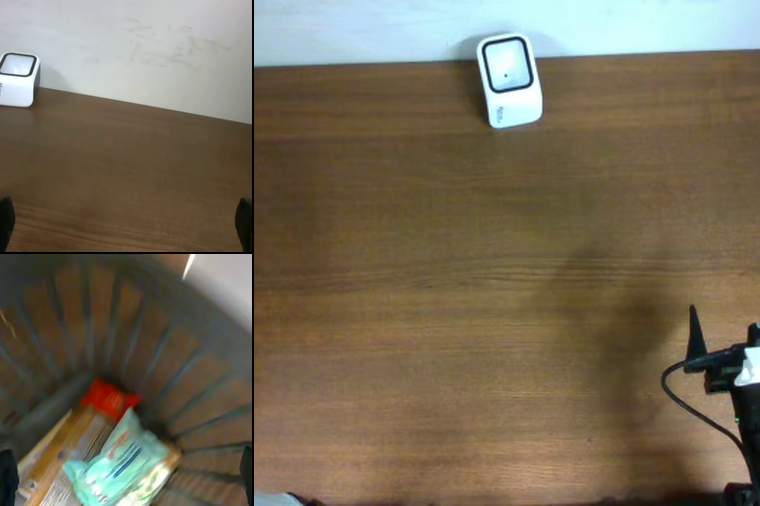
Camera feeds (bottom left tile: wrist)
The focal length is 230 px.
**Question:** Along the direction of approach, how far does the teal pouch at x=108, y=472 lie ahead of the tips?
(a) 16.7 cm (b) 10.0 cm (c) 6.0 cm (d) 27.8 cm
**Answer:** a

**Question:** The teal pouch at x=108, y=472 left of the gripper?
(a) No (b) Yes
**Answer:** b

